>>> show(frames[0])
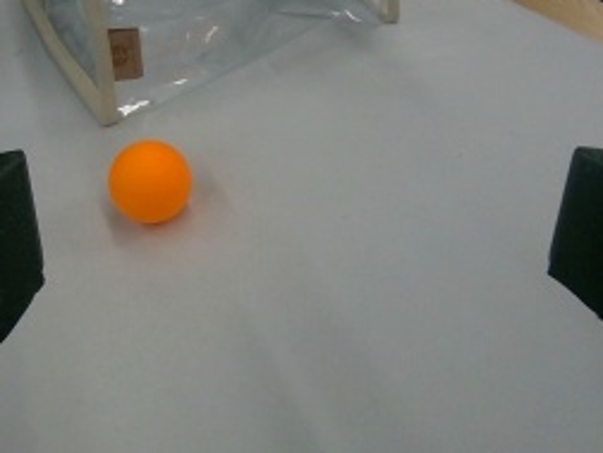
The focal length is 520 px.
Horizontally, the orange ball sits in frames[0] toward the left.
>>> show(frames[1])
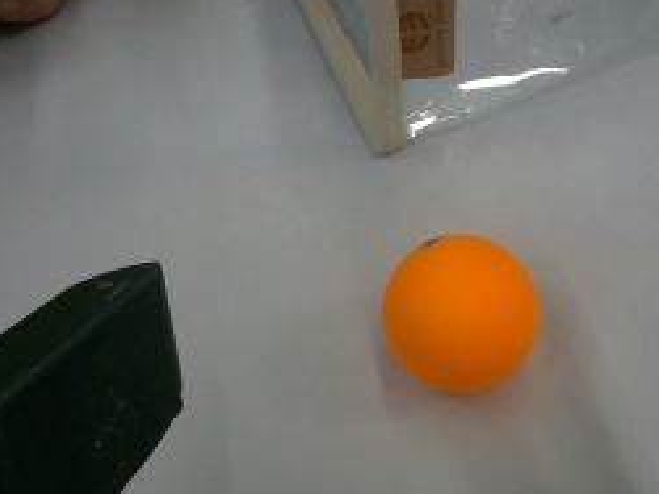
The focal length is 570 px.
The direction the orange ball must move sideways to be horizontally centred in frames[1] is left.
